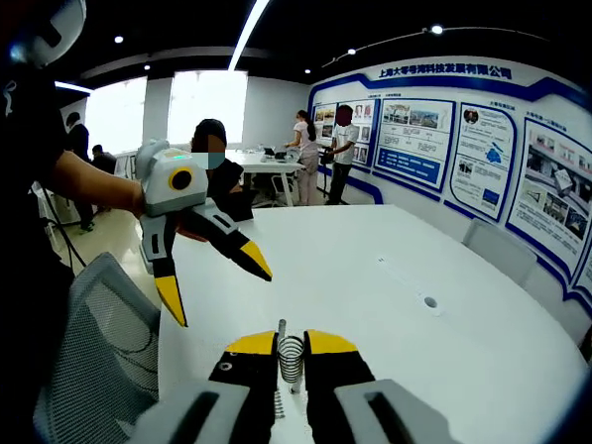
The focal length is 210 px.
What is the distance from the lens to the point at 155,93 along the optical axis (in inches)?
125.43

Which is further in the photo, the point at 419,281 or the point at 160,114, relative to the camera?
the point at 160,114

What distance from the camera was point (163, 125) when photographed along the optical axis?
357.3cm

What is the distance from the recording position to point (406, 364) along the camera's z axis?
270mm

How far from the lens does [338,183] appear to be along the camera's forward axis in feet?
9.336

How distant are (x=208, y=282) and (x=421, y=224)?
3.369 feet

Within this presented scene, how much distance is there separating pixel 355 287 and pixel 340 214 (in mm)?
507

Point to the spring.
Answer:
[290, 360]

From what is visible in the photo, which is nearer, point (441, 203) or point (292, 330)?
point (292, 330)

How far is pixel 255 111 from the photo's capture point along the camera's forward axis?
4249 millimetres

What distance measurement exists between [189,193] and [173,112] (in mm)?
4858

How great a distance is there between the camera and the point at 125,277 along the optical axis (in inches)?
10.71

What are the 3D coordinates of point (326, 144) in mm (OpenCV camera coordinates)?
(624, -1584, 4021)

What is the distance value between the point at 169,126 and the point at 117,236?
2908 millimetres

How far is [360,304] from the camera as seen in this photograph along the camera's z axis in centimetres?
41.8

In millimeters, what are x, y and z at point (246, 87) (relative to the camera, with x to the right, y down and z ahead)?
(-1096, -3060, 3945)

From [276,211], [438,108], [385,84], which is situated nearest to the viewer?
[276,211]

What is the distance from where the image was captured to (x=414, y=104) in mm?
2008
